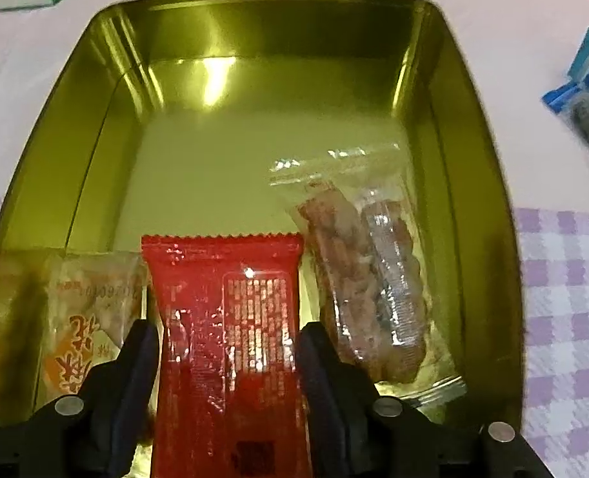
the open gold tin at [477, 151] depth (from camera)	0.138 meters
true distance the open gold tin at [477, 151] to the red snack packet at [231, 389]	0.122 meters
the red snack packet at [231, 389] camera depth	0.121 meters
